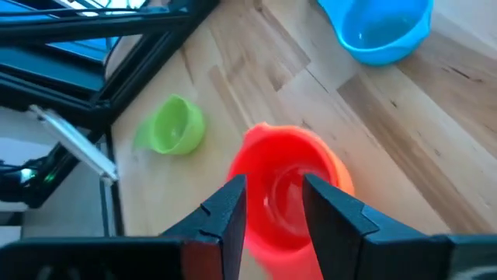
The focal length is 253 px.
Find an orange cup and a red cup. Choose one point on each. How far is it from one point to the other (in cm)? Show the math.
Orange cup: pixel (341, 175), depth ≈ 15.4 cm
Red cup: pixel (283, 193), depth ≈ 19.3 cm
Offset in the image plane ≈ 3.6 cm
Depth offset = 19.3 − 15.4 = 3.9 cm
Distance = √(offset in the image plane² + depth offset²) = √(3.6² + 3.9²) = 5.3 cm
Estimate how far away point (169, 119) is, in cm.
30.0
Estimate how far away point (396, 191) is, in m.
0.171
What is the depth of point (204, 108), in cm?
30.6
